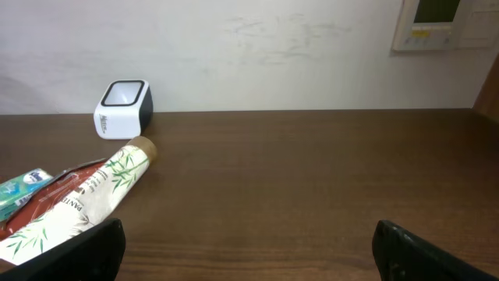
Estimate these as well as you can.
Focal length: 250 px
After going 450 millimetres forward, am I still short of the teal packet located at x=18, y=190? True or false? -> false
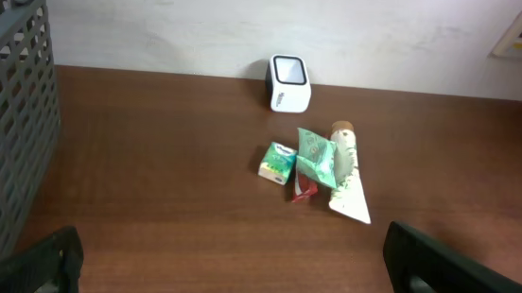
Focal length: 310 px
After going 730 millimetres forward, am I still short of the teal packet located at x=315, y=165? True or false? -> false
